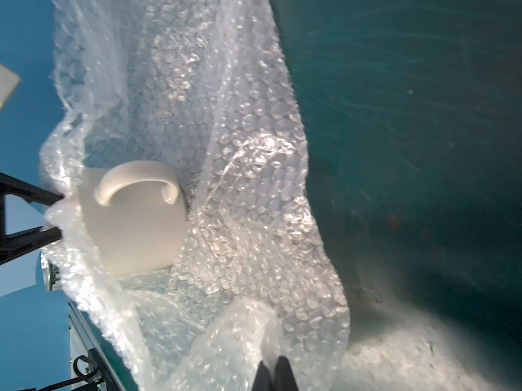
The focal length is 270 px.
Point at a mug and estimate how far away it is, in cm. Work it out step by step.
Pixel: (132, 220)
Opposite edges: (125, 163), (145, 271)
Span in pixels = √((145 − 125)² + (271 − 163)²) = 110 px
True span ≈ 7.8 cm
Distance from the camera = focal length × true span / span in pixels = 270 × 7.8 / 110 = 19.1 cm
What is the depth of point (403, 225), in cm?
11.7
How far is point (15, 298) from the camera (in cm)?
61.5
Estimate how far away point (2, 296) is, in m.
0.601
